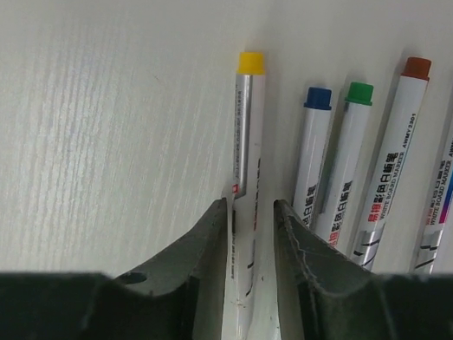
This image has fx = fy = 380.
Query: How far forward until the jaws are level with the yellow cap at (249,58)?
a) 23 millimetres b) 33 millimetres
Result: b
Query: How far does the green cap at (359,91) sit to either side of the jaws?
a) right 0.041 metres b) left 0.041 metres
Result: a
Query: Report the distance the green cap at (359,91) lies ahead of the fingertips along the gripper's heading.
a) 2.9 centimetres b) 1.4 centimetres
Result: a
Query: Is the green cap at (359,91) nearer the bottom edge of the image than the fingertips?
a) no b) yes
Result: a
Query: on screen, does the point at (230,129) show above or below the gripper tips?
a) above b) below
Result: a
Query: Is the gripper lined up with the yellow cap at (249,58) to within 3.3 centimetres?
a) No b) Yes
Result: a
